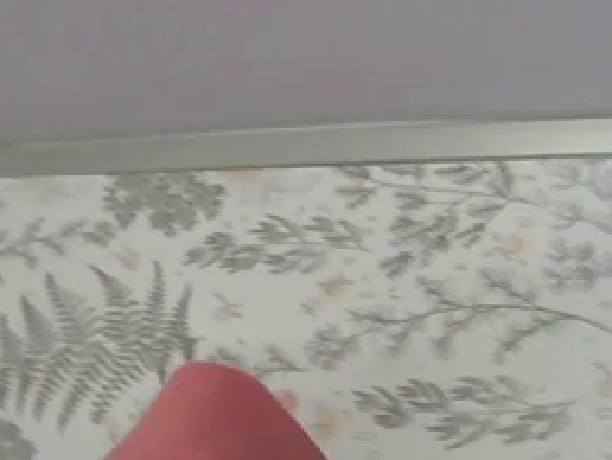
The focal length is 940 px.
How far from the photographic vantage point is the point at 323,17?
0.477 meters

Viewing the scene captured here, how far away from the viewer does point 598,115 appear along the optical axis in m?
0.508

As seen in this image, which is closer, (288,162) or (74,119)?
(288,162)

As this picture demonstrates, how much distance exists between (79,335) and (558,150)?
0.939ft

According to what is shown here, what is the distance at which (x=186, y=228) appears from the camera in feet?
1.801

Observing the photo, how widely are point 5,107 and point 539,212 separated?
0.338 metres

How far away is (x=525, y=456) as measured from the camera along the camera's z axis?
16.83 inches

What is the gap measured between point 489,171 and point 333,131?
0.100 meters

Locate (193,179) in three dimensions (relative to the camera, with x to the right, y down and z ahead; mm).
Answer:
(-66, -29, 563)

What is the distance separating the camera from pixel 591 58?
18.56 inches

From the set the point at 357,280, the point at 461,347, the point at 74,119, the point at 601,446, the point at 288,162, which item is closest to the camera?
the point at 601,446

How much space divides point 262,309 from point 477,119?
15.9cm

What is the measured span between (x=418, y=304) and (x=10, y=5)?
26.3cm

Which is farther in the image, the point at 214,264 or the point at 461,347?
the point at 214,264

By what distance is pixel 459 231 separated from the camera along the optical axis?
1.612 feet

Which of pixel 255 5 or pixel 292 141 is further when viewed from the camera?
pixel 292 141

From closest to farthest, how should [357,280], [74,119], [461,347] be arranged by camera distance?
[461,347], [357,280], [74,119]

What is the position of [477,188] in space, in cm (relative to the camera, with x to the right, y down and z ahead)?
(9.1, -2.1, 49.9)

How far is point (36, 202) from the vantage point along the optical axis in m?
0.595

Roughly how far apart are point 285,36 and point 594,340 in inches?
8.57

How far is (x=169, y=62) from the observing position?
533mm

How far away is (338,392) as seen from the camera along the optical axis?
0.473 metres

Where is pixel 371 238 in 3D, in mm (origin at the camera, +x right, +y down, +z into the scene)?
(35, 5, 506)
